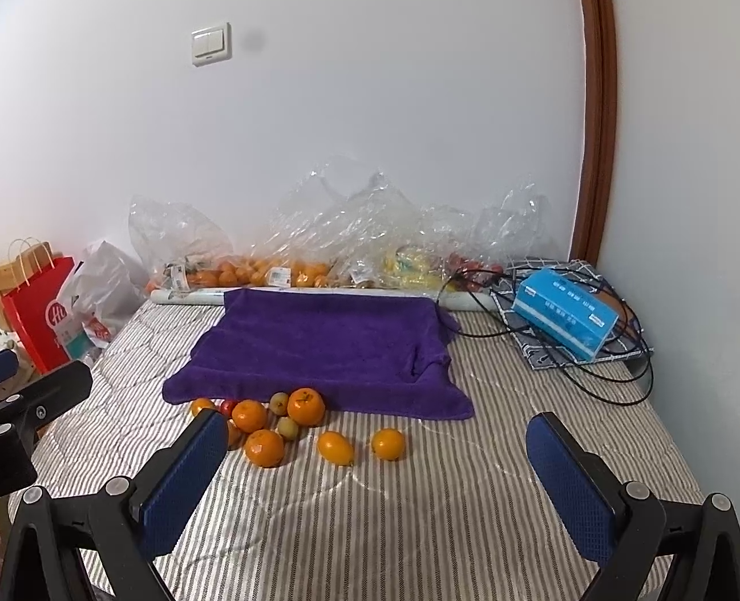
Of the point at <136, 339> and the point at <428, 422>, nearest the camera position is the point at <428, 422>.
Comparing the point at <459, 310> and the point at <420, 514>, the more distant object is the point at <459, 310>.
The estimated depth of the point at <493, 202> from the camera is 0.684 metres.
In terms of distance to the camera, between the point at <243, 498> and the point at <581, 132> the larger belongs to the point at <581, 132>.
